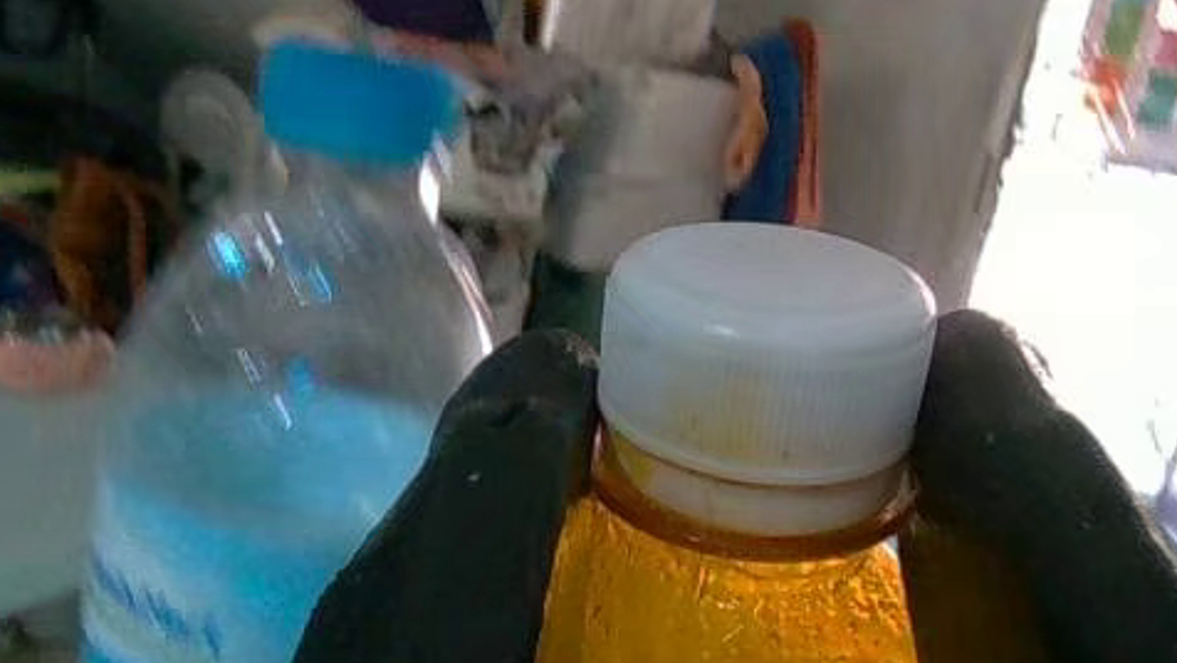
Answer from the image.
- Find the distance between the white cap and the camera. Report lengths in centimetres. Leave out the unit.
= 7.4
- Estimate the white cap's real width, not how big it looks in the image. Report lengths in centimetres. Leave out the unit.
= 2.6
